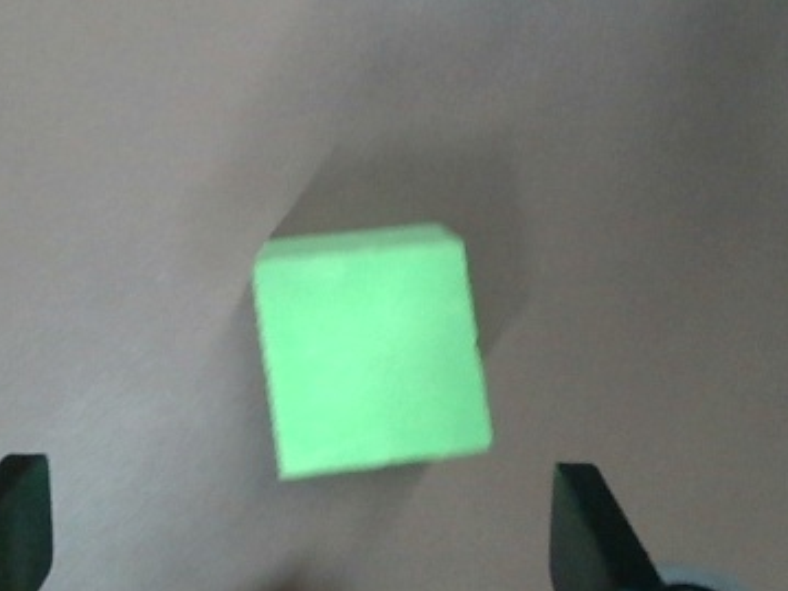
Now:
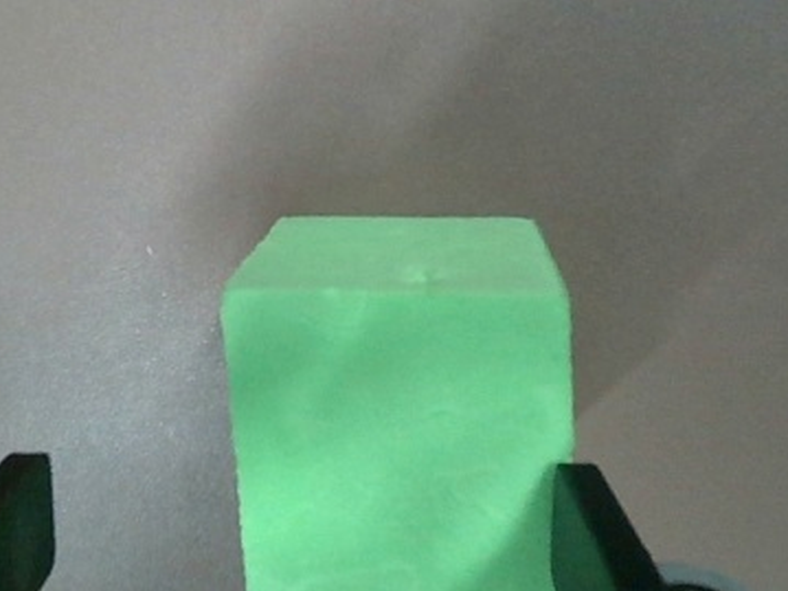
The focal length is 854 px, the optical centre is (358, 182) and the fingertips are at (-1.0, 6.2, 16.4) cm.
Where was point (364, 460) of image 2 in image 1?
[351, 362]
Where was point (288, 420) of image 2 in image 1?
[303, 339]
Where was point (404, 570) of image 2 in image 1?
[381, 436]
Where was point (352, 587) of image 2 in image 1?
[349, 452]
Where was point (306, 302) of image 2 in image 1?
[306, 265]
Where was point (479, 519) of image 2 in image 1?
[426, 392]
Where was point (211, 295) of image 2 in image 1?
[212, 303]
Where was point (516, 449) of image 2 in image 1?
[444, 344]
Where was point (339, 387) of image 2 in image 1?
[331, 316]
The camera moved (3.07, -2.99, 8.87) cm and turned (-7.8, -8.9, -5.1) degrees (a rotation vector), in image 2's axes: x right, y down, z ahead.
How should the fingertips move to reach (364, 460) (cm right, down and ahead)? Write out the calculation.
Match in image 1: (351, 362)
Lens distortion: small
With the camera's turn undone = (351, 362) rotated by (7.8, 8.9, 5.1) degrees = (473, 249)
Disparity in y = 249 - 460 = -211 px
Pixels from centre = 249 - 182 = 67 px
Depth = (focal length × move down - pixels from centre × move ahead) / disparity = (854 × (-2.99) - 67 × 8.87) / (-211) = (-2553.46 - 594.29) / (-211) = -3147.75 / (-211) = 14.9 cm
Right of the camera = (x - centre x) × depth / focal length = (364 - 358) × 14.9 / 854 = 0.1 cm
Down from the camera = (y - centre y) × depth / focal length = (460 - 182) × 14.9 / 854 = 4.9 cm
From the fingertips = (right, down, depth) - fingertips = (0.1, 4.9, 14.9) - (-1.0, 6.2, 16.4) = (1.1, -1.3, -1.5) cm
Would closing now pinch that exact spot? maybe
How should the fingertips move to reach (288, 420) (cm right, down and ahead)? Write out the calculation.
Match in image 1: (303, 339)
Lens distortion: small
With the camera's turn undone = (303, 339) rotated by (7.8, 8.9, 5.1) degrees = (427, 222)
Disparity in y = 222 - 420 = -198 px
Pixels from centre = 222 - 182 = 40 px
Depth = (focal length × move down - pixels from centre × move ahead) / disparity = (854 × (-2.99) - 40 × 8.87) / (-198) = (-2553.46 - 354.8) / (-198) = -2908.26 / (-198) = 14.7 cm
Right of the camera = (x - centre x) × depth / focal length = (288 - 358) × 14.7 / 854 = -1.2 cm
Down from the camera = (y - centre y) × depth / focal length = (420 - 182) × 14.7 / 854 = 4.1 cm
From the fingertips = (right, down, depth) - fingertips = (-1.2, 4.1, 14.7) - (-1.0, 6.2, 16.4) = (-0.2, -2.1, -1.7) cm
Would closing now pinch that exact spot? no
